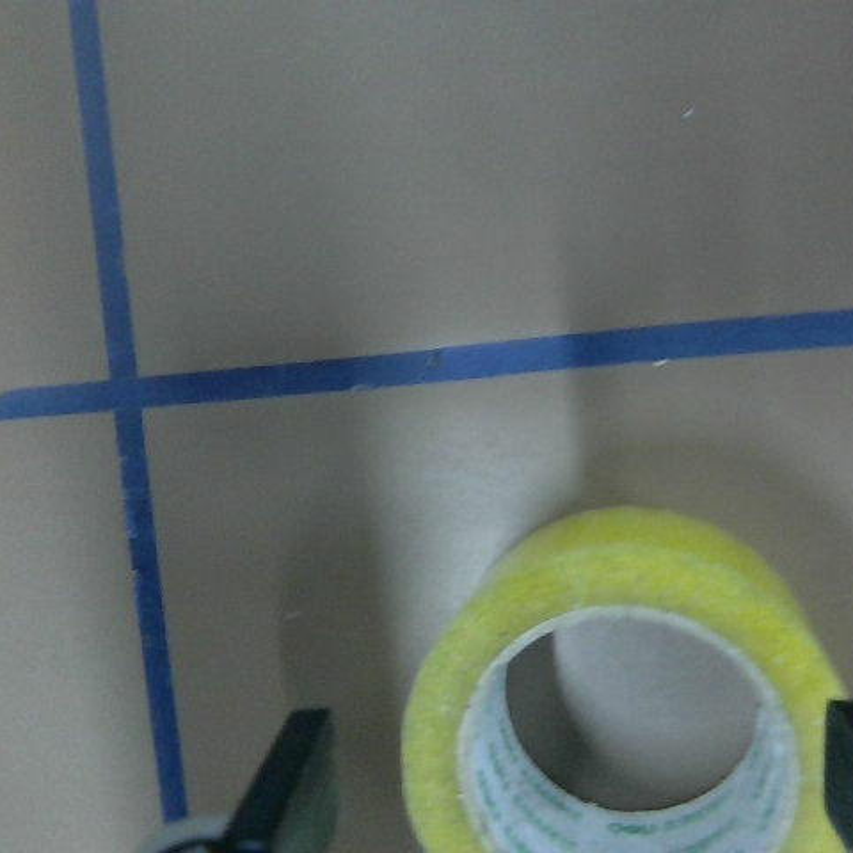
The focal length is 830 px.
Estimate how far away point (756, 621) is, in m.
0.188
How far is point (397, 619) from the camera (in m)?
0.254
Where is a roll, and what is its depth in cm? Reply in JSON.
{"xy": [626, 560], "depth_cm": 19.2}
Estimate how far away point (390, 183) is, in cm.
23.9
